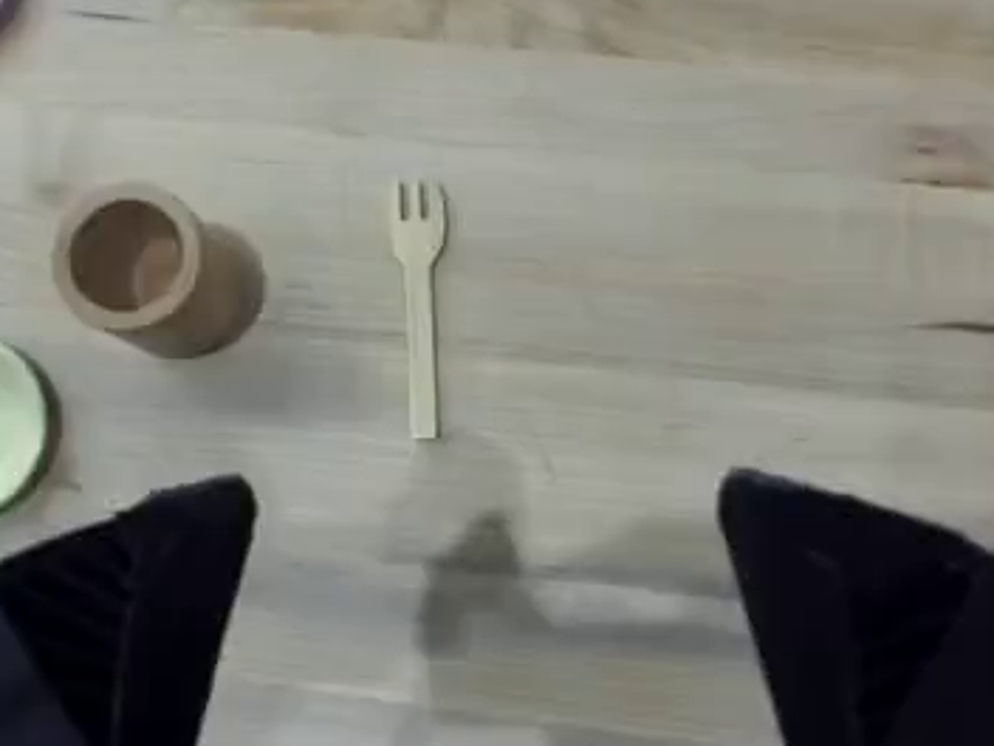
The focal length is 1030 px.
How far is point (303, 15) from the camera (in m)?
0.46
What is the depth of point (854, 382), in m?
0.42
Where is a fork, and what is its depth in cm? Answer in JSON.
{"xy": [419, 199], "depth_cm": 44.1}
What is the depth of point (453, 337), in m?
0.43
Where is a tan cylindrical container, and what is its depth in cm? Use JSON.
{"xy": [111, 255], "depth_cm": 41.5}
